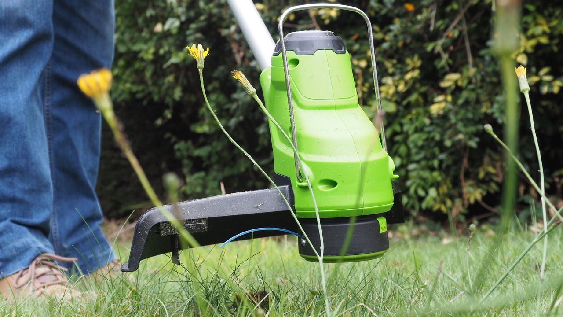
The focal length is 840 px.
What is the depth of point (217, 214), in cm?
92.6
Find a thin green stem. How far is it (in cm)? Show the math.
Pixel: (146, 184)
Edges: (100, 97), (207, 314)
Size in pixels = √((207 − 100)² + (314 − 97)²) = 242 px
Real size ≈ 17.9 cm
Depth = focal length × real size ÷ size in pixels = 840 × 17.9 ÷ 242 = 62.1 cm
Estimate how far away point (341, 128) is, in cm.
93.8
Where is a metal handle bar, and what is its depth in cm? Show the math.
Pixel: (287, 71)
Edges: (301, 179), (328, 3)
Size in pixels = √((328 − 301)² + (179 − 3)²) = 178 px
Real size ≈ 20.2 cm
Depth = focal length × real size ÷ size in pixels = 840 × 20.2 ÷ 178 = 95.3 cm
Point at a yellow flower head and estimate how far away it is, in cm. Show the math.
Pixel: (96, 82)
Edges: (80, 88), (111, 78)
Size in pixels = √((111 − 80)² + (88 − 78)²) = 33 px
Real size ≈ 2.2 cm
Depth = focal length × real size ÷ size in pixels = 840 × 2.2 ÷ 33 = 56.0 cm
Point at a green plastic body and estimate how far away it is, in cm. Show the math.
Pixel: (327, 138)
Edges: (290, 51), (360, 214)
Size in pixels = √((360 − 290)² + (214 − 51)²) = 177 px
Real size ≈ 19.8 cm
Depth = focal length × real size ÷ size in pixels = 840 × 19.8 ÷ 177 = 94.0 cm
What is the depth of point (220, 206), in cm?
92.8
